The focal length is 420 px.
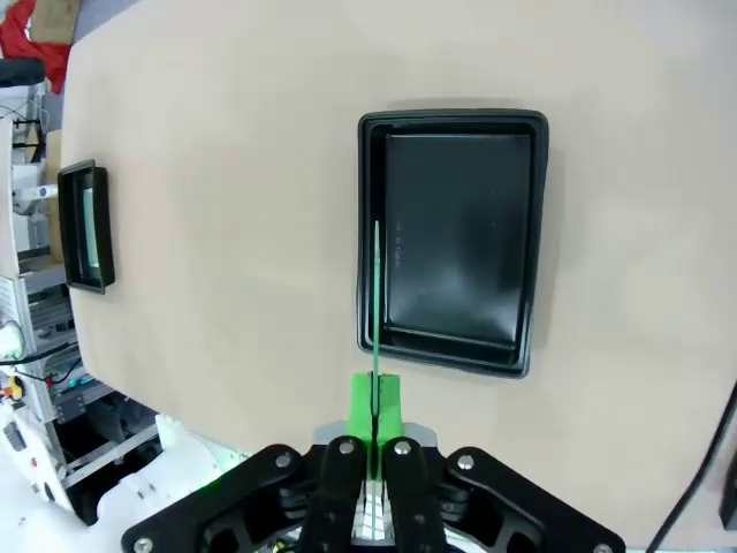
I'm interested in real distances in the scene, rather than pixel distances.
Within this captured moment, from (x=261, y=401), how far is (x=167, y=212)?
24.7 centimetres

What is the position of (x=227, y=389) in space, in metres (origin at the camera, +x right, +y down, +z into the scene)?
(-0.169, 0.123, 0.461)

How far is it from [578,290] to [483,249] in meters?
0.08

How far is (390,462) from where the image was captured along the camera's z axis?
0.10m

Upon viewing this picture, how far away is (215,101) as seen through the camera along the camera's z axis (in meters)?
0.39

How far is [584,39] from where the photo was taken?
0.24 meters

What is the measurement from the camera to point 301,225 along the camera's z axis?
1.222ft

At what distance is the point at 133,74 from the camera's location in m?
0.43

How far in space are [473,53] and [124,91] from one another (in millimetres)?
451

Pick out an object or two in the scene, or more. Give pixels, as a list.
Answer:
- board (377,289)

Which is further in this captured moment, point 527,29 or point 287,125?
point 287,125

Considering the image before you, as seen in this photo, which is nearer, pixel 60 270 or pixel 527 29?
pixel 527 29

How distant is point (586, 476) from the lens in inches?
12.12

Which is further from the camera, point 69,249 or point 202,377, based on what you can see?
point 69,249

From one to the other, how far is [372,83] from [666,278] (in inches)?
11.12

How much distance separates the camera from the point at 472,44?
0.910 feet

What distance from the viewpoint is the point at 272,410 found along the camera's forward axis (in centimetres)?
43.8

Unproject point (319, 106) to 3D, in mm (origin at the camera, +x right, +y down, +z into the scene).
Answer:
(-44, -160, 340)
